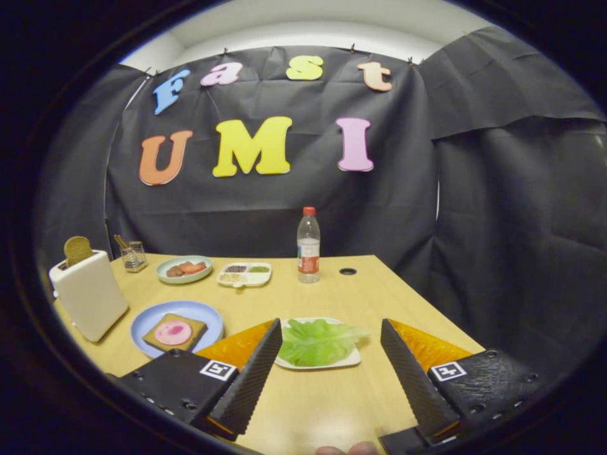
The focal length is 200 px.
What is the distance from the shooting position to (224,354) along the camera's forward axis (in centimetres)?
8.4

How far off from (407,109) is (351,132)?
1.259 ft

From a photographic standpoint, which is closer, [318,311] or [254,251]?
[318,311]

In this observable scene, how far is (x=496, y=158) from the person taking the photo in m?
0.46

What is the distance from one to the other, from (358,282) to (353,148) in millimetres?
679

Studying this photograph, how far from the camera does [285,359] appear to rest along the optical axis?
239mm

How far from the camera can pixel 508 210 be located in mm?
447

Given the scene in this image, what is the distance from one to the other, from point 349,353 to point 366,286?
303mm

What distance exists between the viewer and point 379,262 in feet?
2.40

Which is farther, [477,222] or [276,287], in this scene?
[477,222]

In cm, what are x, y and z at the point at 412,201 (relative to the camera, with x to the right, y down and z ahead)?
(52.5, -14.8, 88.3)

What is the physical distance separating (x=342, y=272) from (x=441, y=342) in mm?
577

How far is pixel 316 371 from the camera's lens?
0.22m

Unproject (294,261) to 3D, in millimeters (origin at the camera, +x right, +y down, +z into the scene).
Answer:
(-34, 145, 761)

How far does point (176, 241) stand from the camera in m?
0.86

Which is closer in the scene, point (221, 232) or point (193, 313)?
point (193, 313)

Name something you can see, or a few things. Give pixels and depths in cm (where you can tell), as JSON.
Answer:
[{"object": "bread slice", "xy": [77, 250]}, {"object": "blue plate", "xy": [208, 316], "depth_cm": 34.1}, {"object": "toaster", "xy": [88, 294]}, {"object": "bottle", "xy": [308, 246], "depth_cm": 54.6}, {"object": "wall", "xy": [499, 208], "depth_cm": 48.6}, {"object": "table", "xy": [322, 405]}]

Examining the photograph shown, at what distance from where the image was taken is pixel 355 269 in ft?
2.18
